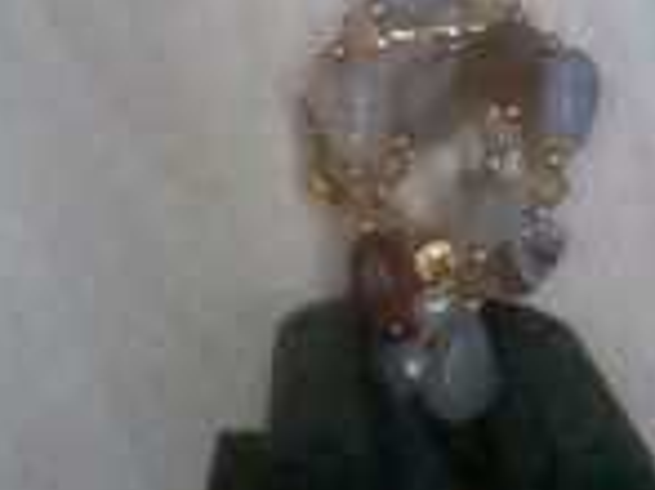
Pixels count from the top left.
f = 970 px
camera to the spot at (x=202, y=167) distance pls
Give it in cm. 11.0 cm
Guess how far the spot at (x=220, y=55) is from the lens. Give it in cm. 10.9 cm
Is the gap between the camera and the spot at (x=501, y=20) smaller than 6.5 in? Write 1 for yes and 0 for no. 1
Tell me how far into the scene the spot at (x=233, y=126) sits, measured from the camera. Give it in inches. 4.3 in
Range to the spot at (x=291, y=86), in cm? 10.9 cm
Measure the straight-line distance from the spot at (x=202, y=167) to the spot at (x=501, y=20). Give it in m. 0.036 m
